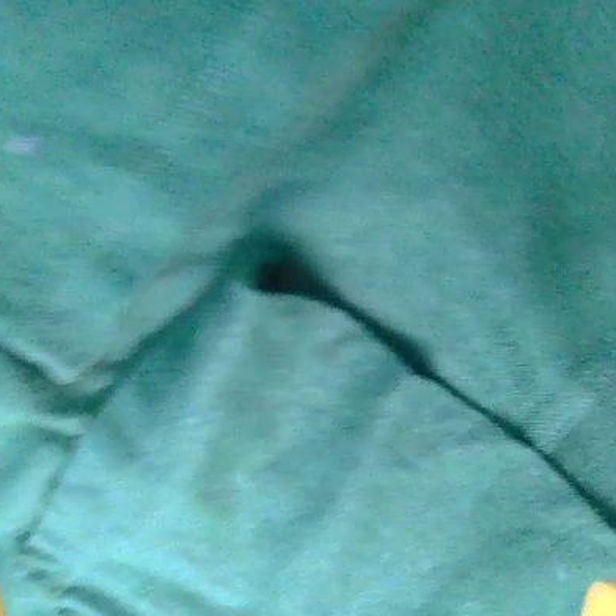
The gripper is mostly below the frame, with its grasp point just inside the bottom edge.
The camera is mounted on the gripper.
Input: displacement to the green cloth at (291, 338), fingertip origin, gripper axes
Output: Right 0.1 cm, up 1.0 cm, forward 8.5 cm.
